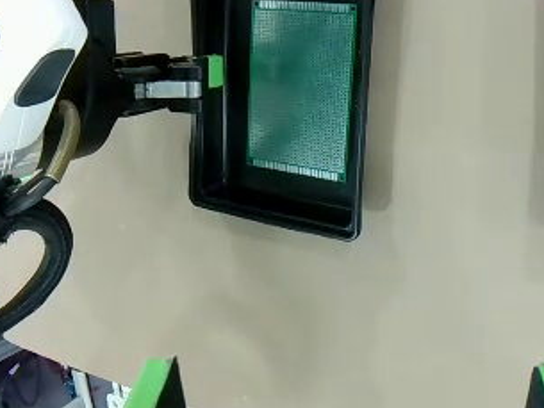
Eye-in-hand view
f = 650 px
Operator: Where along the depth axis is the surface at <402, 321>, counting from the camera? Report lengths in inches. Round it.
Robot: ~17 inches.
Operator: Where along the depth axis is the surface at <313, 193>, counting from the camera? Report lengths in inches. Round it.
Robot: ~18 inches.
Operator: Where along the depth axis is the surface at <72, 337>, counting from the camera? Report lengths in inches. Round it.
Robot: ~25 inches.
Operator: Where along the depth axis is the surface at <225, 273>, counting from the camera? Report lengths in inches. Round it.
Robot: ~20 inches.
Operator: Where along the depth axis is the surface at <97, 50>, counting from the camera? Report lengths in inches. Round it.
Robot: ~12 inches.
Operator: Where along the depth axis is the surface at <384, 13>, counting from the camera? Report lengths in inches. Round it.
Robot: ~15 inches.
